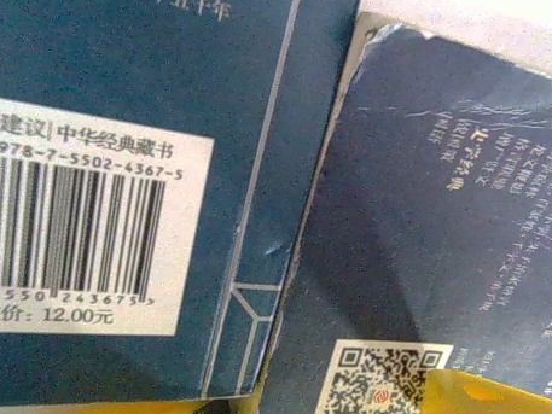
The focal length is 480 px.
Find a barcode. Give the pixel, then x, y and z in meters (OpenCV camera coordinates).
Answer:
[58,225], at (-0.026, 0.002, 0.059)

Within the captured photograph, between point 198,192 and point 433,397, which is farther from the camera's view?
point 433,397

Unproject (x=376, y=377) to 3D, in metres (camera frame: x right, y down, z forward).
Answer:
(0.018, 0.031, 0.085)

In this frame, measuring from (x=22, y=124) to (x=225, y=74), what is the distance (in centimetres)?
2.3

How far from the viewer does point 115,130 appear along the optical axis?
5.7cm

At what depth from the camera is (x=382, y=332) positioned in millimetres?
81

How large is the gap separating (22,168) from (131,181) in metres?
0.012

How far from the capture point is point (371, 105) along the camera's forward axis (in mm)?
65

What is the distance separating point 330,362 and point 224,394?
0.061 ft

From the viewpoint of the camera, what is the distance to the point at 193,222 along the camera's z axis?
63 mm

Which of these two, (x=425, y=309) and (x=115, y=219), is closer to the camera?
(x=115, y=219)

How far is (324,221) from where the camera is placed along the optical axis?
0.230ft

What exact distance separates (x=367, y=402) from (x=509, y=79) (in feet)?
0.200

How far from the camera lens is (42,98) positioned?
0.176ft

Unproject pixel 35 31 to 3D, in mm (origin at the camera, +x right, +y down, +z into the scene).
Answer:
(-25, -18, 51)

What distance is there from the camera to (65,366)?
6.6cm

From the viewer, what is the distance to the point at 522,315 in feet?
0.286

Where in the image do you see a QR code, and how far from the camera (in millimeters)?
[379, 396], 86 millimeters
